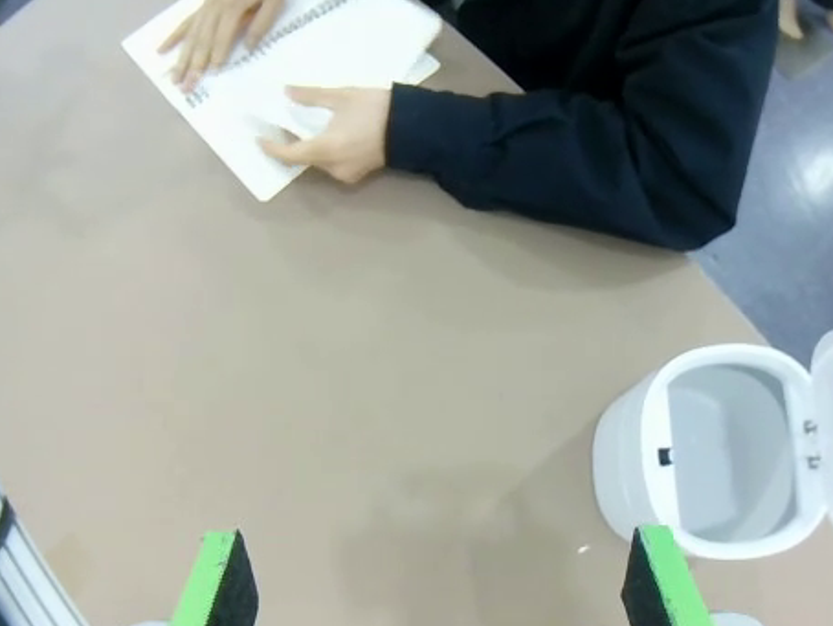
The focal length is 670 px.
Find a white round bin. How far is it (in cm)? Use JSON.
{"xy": [731, 448], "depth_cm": 52.0}
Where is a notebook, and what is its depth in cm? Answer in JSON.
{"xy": [336, 35], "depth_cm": 57.4}
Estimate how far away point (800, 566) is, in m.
0.515
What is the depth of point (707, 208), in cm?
51.1
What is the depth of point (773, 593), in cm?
50.9
